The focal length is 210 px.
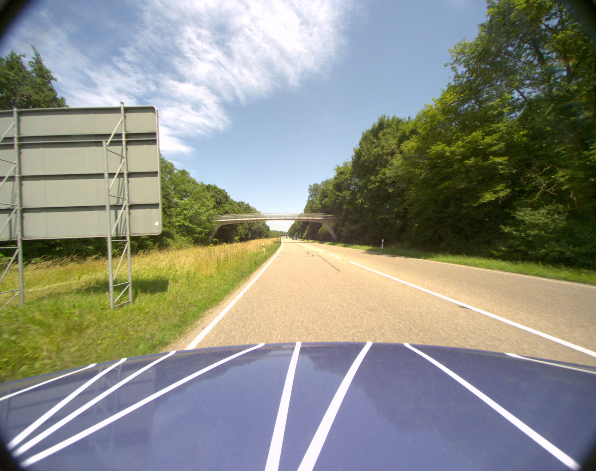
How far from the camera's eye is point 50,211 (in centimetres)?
504

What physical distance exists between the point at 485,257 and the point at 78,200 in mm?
17678

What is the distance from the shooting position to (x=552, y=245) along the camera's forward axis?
869 cm

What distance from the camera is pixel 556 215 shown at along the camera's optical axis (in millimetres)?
9888

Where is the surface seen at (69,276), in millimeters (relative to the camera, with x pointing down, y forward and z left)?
(1808, 9717, 10661)

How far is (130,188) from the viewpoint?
5.04 metres

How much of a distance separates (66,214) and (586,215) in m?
19.0

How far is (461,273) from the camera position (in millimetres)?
8643

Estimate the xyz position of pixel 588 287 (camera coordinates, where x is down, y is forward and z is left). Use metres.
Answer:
(1.41, 6.00, -8.31)

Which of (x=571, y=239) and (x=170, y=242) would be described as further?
(x=170, y=242)

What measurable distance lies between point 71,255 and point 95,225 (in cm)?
1530

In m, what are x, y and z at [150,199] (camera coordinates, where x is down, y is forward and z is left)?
(-0.93, 5.04, 3.58)

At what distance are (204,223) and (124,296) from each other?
33.1 meters

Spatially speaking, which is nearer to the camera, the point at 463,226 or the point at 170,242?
the point at 463,226

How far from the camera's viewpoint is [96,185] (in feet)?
16.6

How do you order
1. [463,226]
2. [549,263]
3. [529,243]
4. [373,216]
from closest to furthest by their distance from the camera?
1. [549,263]
2. [529,243]
3. [463,226]
4. [373,216]

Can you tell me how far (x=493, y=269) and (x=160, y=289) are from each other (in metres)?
12.6

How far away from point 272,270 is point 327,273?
2735 mm

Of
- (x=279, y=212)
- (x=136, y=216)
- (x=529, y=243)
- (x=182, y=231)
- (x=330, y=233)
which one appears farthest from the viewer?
(x=330, y=233)

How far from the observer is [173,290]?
21.0 feet

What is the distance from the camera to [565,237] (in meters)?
9.17

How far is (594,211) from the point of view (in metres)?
9.57

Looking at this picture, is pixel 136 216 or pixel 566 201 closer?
pixel 136 216
